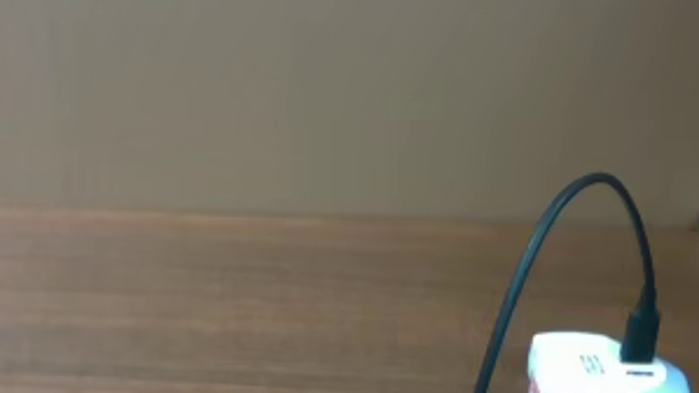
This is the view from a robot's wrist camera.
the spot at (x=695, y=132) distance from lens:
62.1 centimetres
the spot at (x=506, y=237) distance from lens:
61.9 centimetres
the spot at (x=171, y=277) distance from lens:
53.5 centimetres
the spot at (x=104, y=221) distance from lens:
61.9 centimetres
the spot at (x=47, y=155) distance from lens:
62.8 centimetres
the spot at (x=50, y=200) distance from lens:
64.3 centimetres
